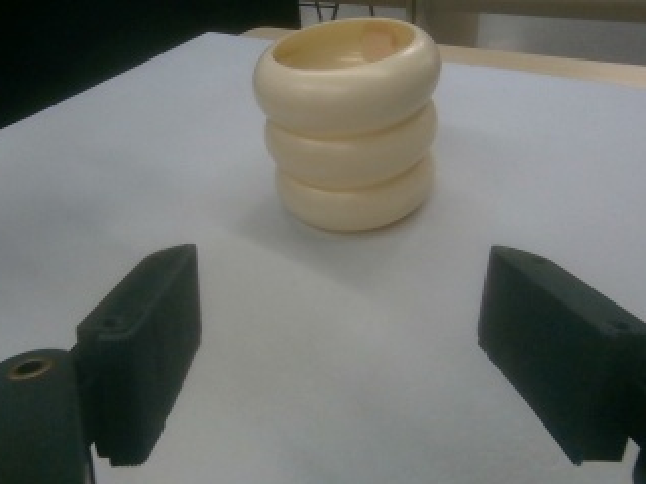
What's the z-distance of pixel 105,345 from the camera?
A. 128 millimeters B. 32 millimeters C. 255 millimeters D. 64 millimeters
D. 64 millimeters
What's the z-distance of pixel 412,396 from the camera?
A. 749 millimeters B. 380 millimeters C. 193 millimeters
C. 193 millimeters
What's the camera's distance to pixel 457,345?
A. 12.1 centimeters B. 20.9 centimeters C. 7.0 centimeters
B. 20.9 centimeters
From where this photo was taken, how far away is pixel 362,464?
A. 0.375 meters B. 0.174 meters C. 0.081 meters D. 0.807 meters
B. 0.174 meters
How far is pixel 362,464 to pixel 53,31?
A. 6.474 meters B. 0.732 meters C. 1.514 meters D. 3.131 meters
B. 0.732 meters
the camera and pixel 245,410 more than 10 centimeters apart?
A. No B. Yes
B. Yes
